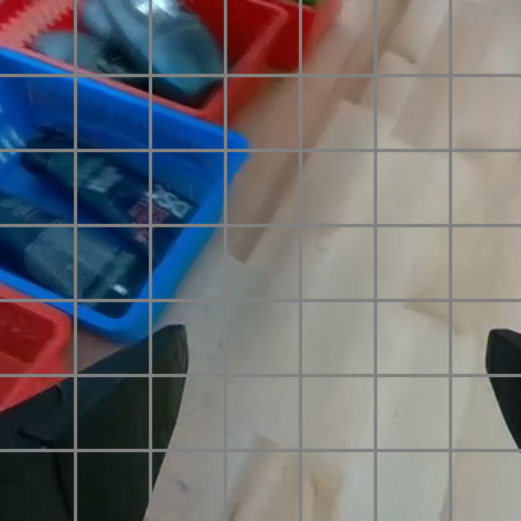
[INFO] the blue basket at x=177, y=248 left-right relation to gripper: left
